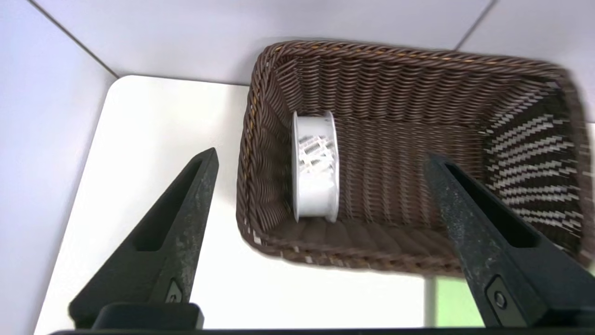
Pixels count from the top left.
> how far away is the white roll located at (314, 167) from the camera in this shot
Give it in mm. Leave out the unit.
247
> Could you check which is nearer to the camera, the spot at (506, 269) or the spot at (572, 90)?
spot at (506, 269)
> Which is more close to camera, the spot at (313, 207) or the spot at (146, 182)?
spot at (313, 207)
